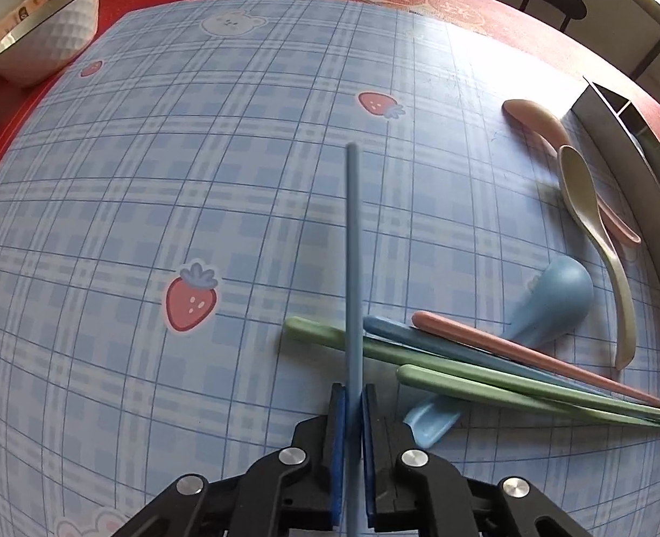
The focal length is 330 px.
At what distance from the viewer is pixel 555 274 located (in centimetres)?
14.0

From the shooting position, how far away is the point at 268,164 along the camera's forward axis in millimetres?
165

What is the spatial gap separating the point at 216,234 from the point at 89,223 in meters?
0.081

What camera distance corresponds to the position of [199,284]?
0.138m

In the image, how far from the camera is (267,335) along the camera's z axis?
13.2cm

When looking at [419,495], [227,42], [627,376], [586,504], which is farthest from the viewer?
[227,42]

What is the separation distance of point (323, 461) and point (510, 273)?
0.433ft

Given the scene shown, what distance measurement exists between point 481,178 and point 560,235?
0.061m

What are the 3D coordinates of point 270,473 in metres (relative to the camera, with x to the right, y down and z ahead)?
(-0.015, 0.048, 0.067)

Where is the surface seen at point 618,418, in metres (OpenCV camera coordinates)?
(0.158, 0.077, 0.115)

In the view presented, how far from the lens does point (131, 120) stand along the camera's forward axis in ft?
0.579

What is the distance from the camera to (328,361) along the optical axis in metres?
0.130

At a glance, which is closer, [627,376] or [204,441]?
[204,441]

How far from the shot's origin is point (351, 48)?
0.217m

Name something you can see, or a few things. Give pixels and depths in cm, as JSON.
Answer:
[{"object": "slate-blue chopstick", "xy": [352, 251], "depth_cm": 13.2}, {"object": "pink chopstick", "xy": [515, 354], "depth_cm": 12.1}, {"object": "light blue plaid tablecloth", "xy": [139, 219], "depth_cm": 14.9}, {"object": "cream spoon", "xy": [596, 230], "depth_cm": 16.2}, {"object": "pink spoon", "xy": [541, 121], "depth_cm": 18.7}, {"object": "blue spoon", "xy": [552, 305], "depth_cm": 13.2}]

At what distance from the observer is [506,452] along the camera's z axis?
0.387 ft

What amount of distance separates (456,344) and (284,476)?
0.086 meters

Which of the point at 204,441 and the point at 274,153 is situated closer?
the point at 204,441
